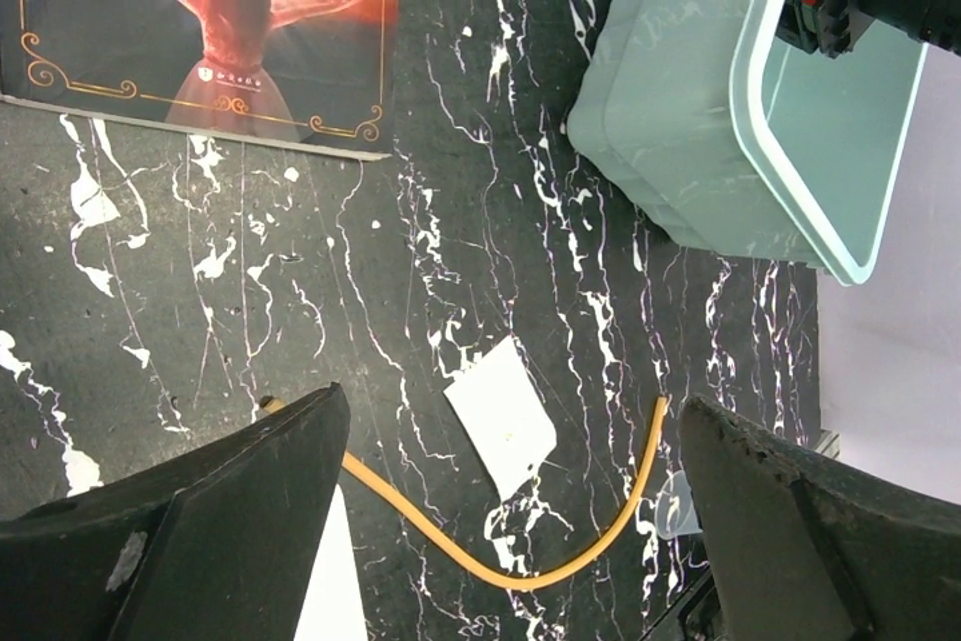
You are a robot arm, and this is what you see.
(1) Which half of the photo could you skip when looking for the teal bin at column 742, row 132, right or left?
Solution: left
(2) Were the teal bin at column 742, row 132 exchanged with an item placed at the very middle of the picture, in which direction, right or left, would the item be carried?
Solution: right
(3) If the dark-covered book at column 263, row 72 swapped spots with whatever lies at the centre of the frame, would the centre item head left or right?
Solution: left
